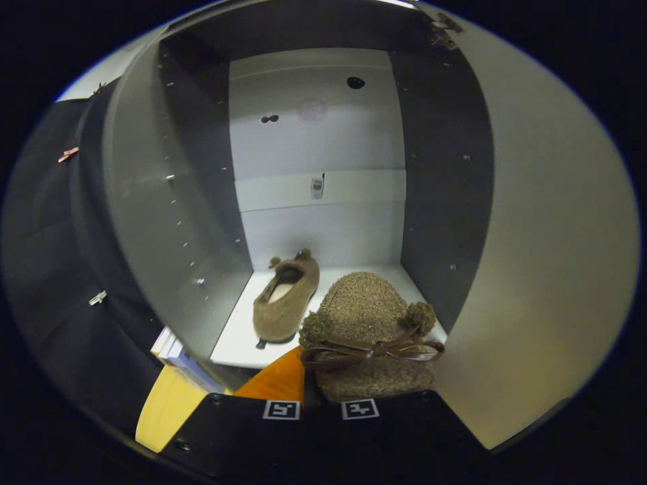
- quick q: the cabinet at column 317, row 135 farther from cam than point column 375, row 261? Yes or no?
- No.
